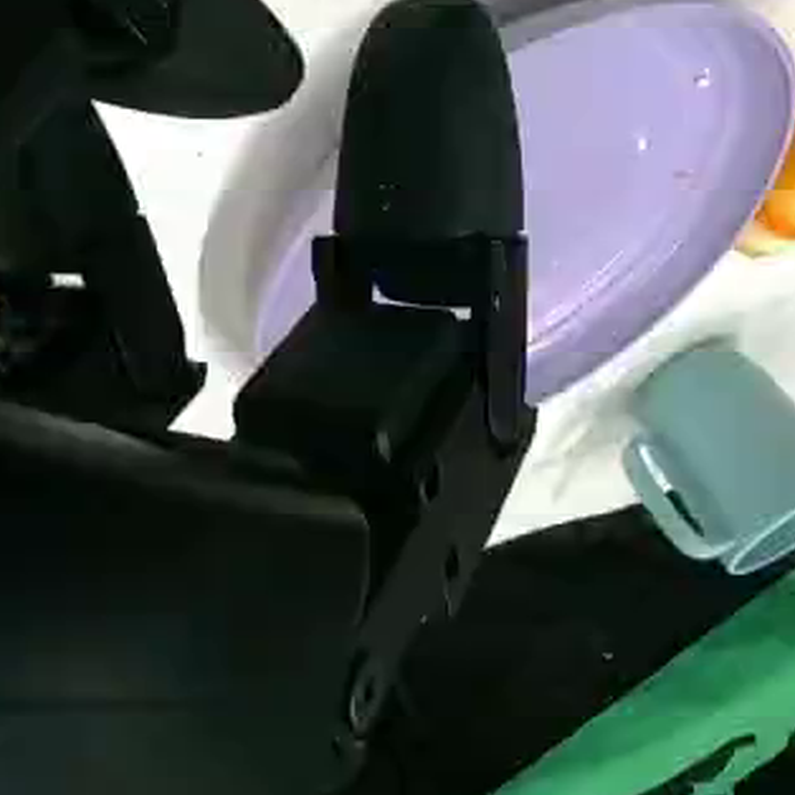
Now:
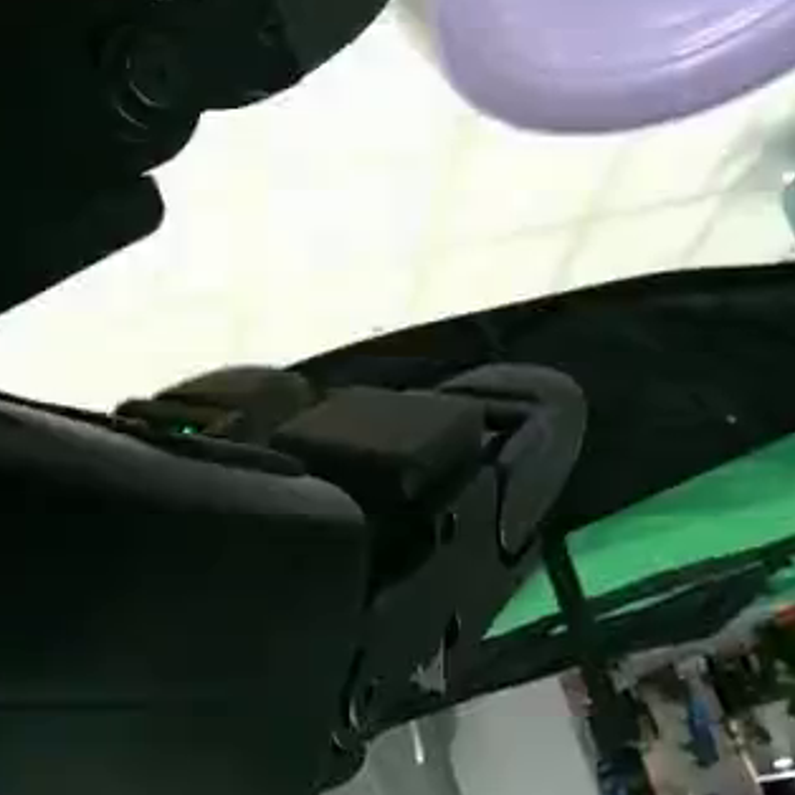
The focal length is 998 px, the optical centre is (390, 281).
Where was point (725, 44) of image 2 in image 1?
[547, 339]
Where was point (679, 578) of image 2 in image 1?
out of view
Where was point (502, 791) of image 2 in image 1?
out of view
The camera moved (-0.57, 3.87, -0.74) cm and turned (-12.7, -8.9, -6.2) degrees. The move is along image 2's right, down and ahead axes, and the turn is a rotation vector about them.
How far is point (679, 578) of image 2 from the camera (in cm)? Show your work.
Same point in image 1: out of view, so can't triangulate
Estimated depth ≈ 107.0 cm
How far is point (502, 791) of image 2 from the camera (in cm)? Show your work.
Same point in image 1: out of view, so can't triangulate
Estimated depth ≈ 178.3 cm
